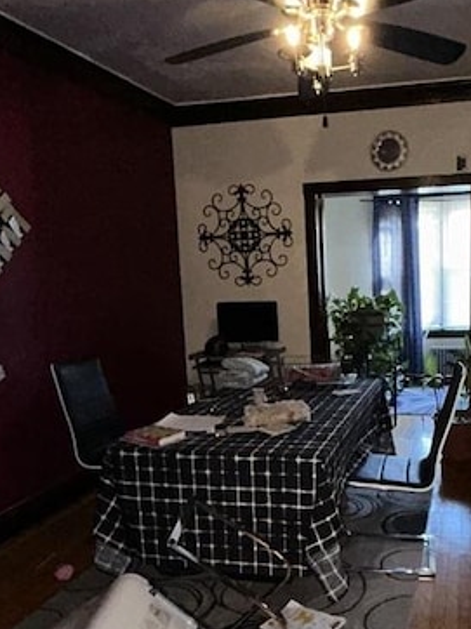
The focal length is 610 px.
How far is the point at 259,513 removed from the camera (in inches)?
95.4

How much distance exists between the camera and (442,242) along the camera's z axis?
277 inches

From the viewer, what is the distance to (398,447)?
4.32 metres

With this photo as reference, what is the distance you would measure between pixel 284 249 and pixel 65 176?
179cm

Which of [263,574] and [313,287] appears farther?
[313,287]

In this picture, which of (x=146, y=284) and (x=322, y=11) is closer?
(x=322, y=11)

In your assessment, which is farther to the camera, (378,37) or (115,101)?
(115,101)

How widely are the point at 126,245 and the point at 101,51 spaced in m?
1.27

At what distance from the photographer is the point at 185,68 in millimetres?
4403

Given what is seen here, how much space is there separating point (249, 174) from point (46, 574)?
11.0 feet

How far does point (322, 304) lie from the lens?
5.10 meters

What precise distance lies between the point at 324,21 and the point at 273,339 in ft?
10.4

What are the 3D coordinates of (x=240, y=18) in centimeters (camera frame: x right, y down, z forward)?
(7, -158, 348)

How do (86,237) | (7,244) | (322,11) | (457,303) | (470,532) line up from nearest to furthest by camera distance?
(322,11) → (470,532) → (7,244) → (86,237) → (457,303)

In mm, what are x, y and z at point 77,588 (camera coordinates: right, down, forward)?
(-683, 1242, 2857)

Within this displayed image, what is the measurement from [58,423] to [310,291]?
86.5 inches

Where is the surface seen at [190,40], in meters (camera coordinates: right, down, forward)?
(-0.22, -1.59, 3.84)

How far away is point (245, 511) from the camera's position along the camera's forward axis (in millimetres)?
2446

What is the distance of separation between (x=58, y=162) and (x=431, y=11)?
2346mm

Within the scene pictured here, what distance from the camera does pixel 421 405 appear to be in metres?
5.57

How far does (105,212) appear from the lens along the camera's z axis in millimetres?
4480

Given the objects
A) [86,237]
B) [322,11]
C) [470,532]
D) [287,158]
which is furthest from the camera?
[287,158]

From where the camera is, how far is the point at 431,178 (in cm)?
457
